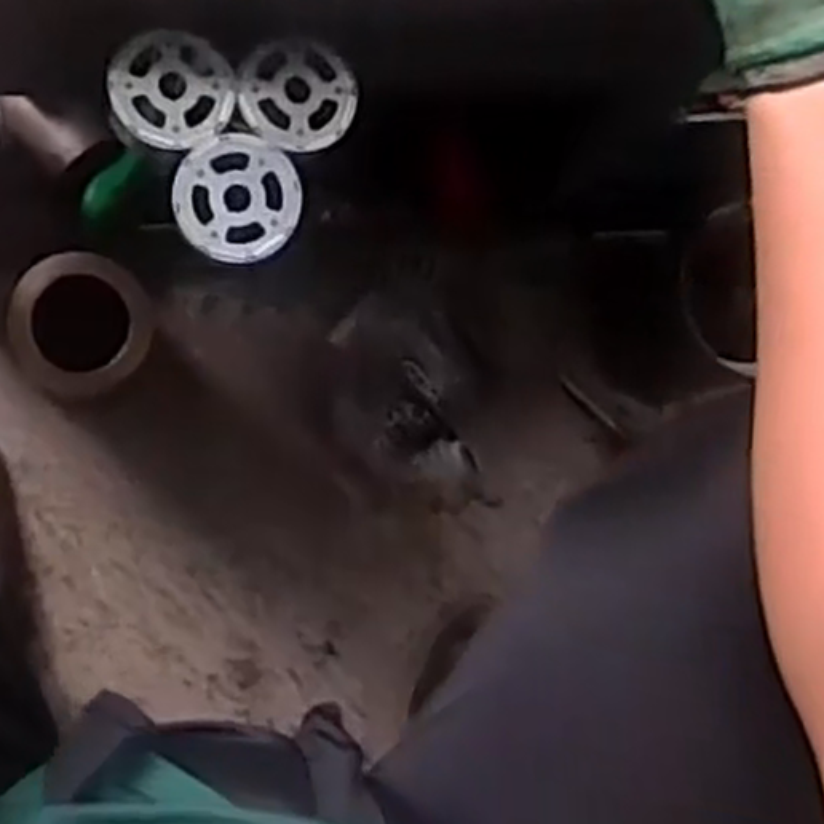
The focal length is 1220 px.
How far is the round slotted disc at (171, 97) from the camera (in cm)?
50.0
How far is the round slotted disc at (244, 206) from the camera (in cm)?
50.3
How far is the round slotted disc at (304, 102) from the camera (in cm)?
51.3
